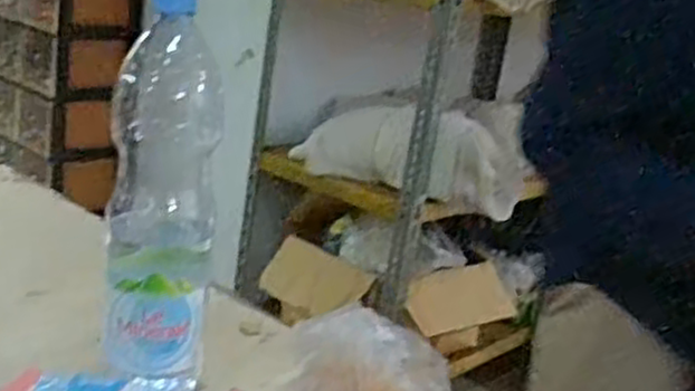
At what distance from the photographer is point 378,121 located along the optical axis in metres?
1.757

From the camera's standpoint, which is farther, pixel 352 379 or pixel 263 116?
pixel 263 116

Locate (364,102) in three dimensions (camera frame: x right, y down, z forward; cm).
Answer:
(3.9, -20.8, 186.3)

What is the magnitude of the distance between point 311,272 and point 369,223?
220mm

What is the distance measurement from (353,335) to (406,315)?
120.0cm

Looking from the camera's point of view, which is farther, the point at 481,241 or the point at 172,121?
the point at 481,241

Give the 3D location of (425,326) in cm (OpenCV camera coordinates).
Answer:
(16.8, 28.4, 182.6)

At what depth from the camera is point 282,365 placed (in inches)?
30.31

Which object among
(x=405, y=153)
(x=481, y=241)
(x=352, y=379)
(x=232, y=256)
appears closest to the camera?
(x=352, y=379)

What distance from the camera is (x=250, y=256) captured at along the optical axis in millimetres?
2113

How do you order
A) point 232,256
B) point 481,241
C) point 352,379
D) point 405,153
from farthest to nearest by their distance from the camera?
point 232,256
point 481,241
point 405,153
point 352,379

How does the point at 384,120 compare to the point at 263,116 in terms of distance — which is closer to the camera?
the point at 384,120

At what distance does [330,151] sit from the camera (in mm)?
1868

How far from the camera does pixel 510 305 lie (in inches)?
79.64

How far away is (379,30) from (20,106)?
1173 mm

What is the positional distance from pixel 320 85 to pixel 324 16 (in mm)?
159

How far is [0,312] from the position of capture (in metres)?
0.772

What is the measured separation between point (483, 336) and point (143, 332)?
1526 mm

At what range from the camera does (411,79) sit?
1.744 m

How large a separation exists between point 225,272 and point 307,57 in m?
0.584

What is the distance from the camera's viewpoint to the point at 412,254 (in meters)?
1.784

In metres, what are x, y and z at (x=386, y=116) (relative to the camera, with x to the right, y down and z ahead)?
(0.080, -0.164, 1.743)

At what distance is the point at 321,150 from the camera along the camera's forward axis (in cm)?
189.2
